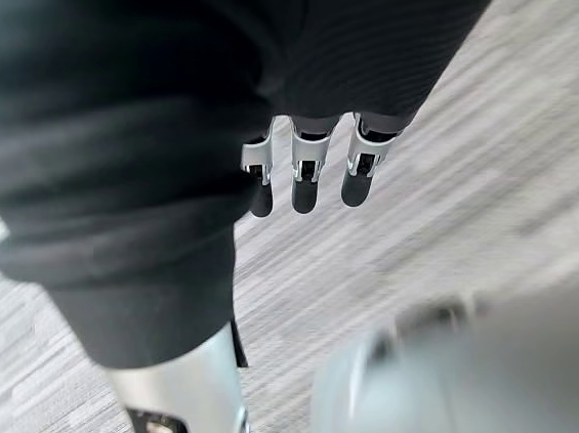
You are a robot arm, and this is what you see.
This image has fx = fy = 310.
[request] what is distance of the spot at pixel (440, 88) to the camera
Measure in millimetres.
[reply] Roughly 683 millimetres from the viewpoint.
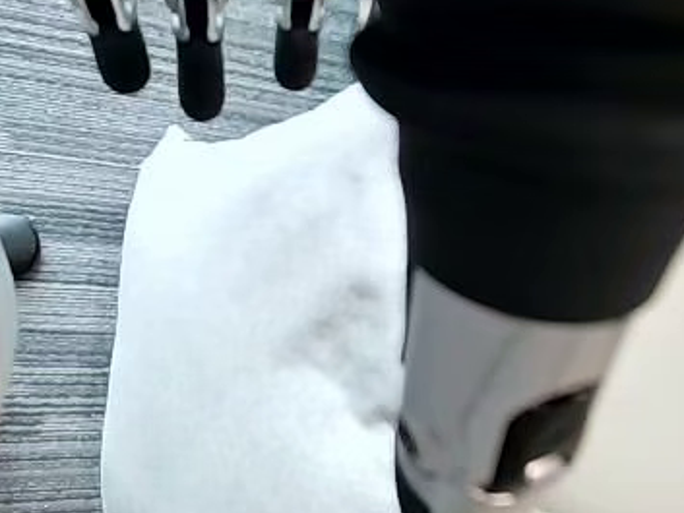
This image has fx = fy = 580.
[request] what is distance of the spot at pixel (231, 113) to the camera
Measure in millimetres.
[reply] Roughly 618 millimetres from the viewpoint.
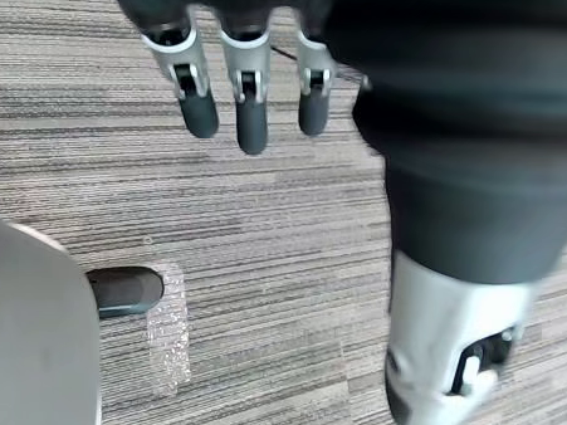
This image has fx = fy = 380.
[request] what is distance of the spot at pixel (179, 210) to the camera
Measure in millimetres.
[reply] Roughly 602 millimetres from the viewpoint.
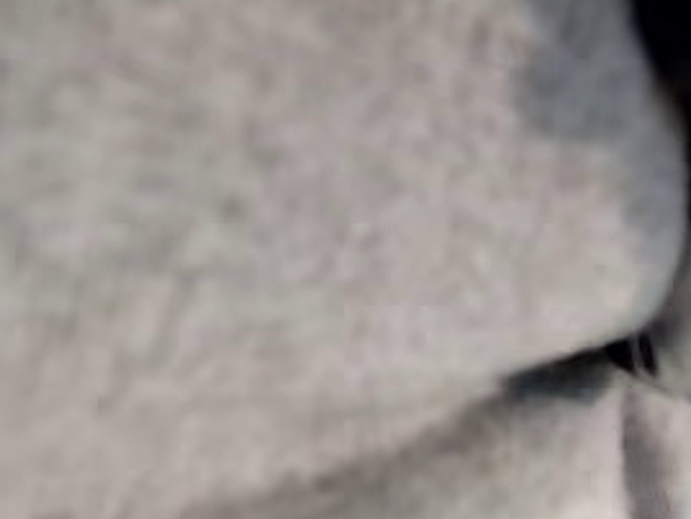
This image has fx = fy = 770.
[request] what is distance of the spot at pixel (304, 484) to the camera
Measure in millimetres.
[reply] Roughly 77 millimetres from the viewpoint.
